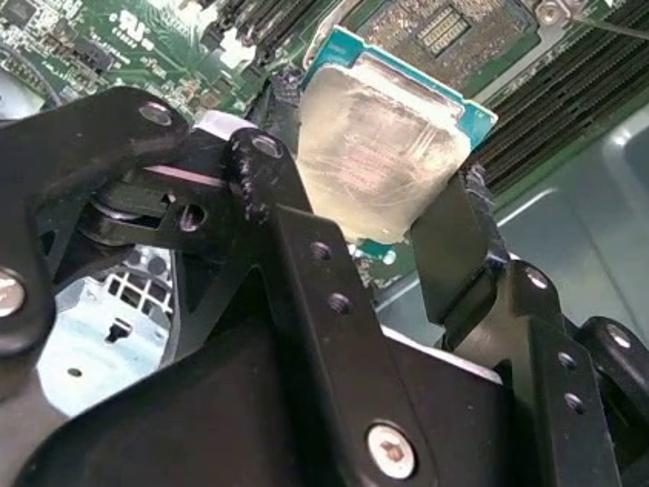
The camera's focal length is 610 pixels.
When pixel x=554, y=410 and pixel x=3, y=367 are compared by camera distance, the farther is pixel x=554, y=410.
From the look of it, pixel x=42, y=188 is 8.0 centimeters from the camera.
A string stretched from pixel x=554, y=410 to pixel x=42, y=188 would measure 7.4 centimeters.
